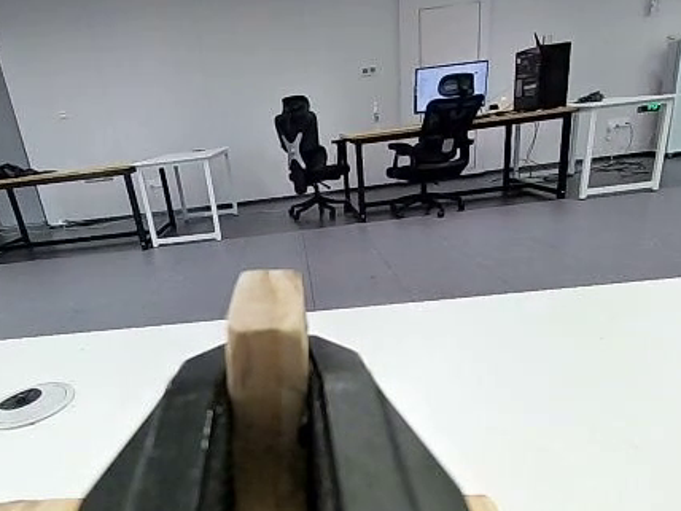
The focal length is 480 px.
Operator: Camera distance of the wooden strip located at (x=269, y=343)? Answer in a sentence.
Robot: It's 7.0 centimeters away.
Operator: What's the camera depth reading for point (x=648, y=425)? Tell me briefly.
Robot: Estimated at 24.7 centimeters.
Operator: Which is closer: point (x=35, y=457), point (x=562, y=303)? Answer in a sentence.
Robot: Point (x=35, y=457) is closer to the camera.
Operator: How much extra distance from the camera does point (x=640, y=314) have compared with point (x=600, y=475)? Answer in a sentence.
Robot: It's 14.0 centimeters deeper.
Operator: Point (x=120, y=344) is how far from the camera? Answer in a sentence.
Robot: Point (x=120, y=344) sits about 37.2 centimeters away.
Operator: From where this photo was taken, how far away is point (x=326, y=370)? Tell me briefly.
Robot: About 7.5 centimeters.
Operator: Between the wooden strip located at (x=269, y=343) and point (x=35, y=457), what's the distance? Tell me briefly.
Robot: Approximately 25.9 centimeters.
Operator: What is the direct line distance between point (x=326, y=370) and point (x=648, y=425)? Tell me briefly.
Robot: roughly 23.9 centimeters
